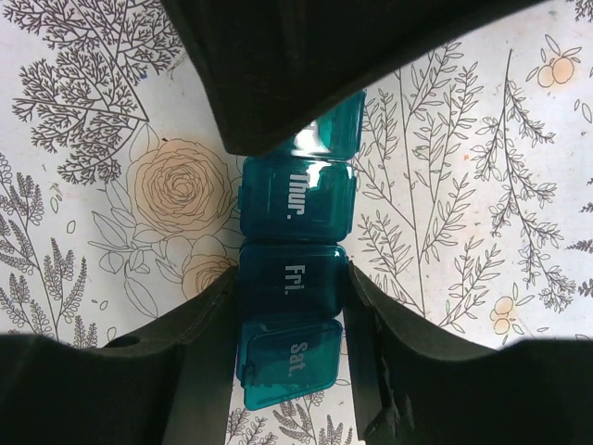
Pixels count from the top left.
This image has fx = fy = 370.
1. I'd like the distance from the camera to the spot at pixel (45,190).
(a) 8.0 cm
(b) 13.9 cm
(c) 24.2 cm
b
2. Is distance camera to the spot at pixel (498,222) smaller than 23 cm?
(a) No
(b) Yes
b
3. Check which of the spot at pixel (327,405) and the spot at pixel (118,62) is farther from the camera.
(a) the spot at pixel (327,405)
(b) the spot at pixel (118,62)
a
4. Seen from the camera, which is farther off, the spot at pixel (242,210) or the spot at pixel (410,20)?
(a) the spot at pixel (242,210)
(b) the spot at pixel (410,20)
a
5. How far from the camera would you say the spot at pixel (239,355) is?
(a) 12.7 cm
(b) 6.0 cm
a
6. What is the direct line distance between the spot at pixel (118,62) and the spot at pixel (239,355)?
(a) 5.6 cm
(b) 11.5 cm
b
